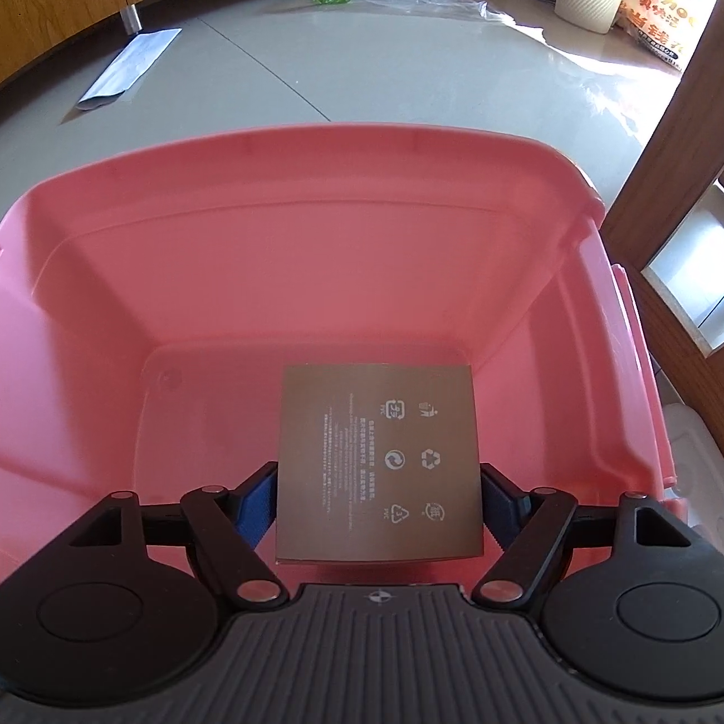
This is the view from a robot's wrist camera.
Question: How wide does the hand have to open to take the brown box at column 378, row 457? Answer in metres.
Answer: 0.062

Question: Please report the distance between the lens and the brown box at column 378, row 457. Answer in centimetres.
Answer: 12.5

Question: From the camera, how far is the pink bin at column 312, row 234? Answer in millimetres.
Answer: 185

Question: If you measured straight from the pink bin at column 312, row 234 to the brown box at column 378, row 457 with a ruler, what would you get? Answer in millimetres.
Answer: 113

